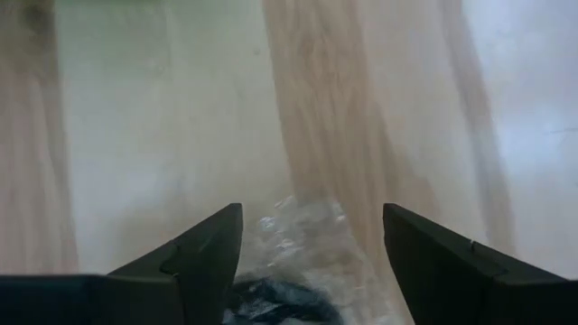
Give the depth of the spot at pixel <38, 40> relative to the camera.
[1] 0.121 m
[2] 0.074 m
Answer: 1
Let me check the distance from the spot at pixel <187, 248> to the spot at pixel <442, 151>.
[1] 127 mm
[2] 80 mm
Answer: 1
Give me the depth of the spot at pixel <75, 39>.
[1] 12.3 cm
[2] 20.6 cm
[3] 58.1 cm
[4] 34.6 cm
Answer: 1
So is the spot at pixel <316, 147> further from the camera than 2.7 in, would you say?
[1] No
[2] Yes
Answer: 2
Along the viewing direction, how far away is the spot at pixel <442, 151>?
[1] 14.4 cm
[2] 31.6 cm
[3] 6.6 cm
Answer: 1
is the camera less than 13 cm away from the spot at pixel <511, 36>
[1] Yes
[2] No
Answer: 2
